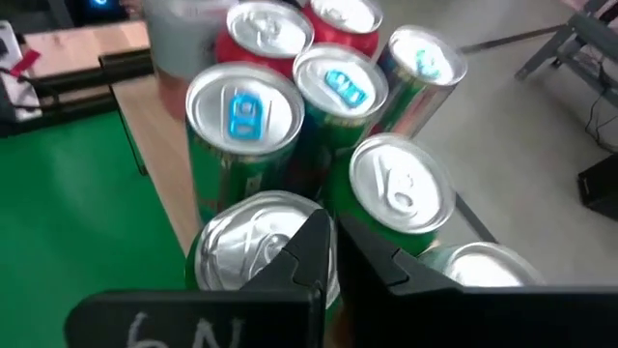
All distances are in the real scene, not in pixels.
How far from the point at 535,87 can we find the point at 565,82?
38.1 cm

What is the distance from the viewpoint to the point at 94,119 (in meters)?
0.426

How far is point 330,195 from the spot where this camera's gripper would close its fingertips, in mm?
47

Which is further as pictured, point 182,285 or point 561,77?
point 561,77

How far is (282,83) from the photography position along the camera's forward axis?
152mm

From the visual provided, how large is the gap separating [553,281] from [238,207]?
1878 mm

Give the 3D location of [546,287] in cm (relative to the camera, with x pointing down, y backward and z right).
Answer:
(1.4, -3.7, 2.8)

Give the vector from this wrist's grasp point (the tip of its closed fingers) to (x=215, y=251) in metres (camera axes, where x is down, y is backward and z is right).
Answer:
(0.011, -0.003, -0.043)

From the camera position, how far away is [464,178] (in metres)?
1.690

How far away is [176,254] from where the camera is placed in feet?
1.187

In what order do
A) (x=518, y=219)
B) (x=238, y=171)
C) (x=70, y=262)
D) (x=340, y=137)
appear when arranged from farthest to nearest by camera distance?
(x=518, y=219), (x=70, y=262), (x=340, y=137), (x=238, y=171)

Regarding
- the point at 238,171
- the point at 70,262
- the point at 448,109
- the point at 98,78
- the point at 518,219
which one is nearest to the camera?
the point at 238,171

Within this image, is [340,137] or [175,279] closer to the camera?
[340,137]

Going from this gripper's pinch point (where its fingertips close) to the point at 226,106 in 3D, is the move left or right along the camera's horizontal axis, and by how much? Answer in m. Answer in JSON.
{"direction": "left", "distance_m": 0.046}

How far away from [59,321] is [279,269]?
0.359 m

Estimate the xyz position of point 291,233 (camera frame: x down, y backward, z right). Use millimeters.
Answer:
(24, -122, -6)

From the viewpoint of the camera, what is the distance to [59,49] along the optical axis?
47.4 cm

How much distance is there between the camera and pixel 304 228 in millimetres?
88

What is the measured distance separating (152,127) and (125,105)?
0.034 meters

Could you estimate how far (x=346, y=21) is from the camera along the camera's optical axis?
21.5cm

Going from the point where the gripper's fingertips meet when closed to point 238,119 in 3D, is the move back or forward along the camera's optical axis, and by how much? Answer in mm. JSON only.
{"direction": "forward", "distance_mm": 26}

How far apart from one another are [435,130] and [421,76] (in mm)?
1804

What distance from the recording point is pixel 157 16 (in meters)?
0.199

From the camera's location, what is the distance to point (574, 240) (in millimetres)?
1636

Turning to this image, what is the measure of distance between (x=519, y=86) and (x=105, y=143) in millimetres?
2702

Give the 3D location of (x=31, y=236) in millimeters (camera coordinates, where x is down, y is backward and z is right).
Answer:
(71, -335, -297)

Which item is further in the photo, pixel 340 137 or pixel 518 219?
pixel 518 219
